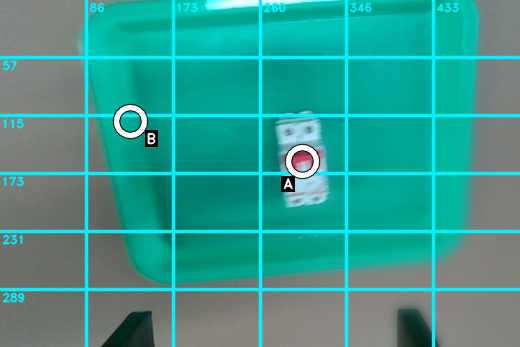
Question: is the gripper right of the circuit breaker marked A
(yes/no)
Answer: No

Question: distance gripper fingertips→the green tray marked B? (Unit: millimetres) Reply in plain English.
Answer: The distance from the fingertips to the green tray marked B is 278 millimetres.

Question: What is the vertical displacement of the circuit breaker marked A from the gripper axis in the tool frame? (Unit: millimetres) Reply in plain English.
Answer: The up/down move of the end effector in its own frame that lines it up with the circuit breaker marked A is 43 millimetres up.

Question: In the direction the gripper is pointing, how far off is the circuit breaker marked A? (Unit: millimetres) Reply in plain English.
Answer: The forward offset of the circuit breaker marked A from the gripper's fingertips along the gripper's axis is 180 millimetres.

